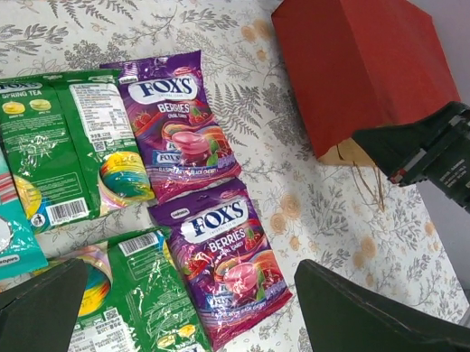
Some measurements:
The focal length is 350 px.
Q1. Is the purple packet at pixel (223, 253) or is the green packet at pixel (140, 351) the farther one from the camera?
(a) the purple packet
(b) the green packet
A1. a

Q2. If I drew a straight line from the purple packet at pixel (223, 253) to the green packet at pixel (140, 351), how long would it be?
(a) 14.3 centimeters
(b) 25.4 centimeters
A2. a

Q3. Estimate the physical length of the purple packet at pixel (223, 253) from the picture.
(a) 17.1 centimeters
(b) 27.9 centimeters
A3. a

